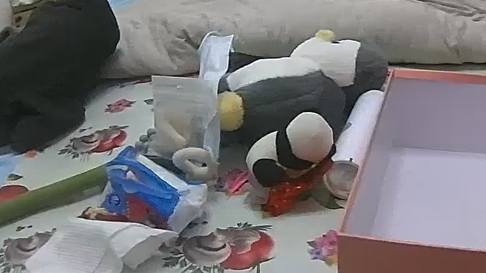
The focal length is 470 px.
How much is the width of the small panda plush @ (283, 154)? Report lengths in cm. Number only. 5.7
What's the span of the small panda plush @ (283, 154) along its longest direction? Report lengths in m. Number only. 0.111
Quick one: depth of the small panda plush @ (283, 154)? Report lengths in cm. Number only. 55.2
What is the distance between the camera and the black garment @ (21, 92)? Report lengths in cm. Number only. 74.3
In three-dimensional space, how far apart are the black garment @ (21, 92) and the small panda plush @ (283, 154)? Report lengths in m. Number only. 0.517
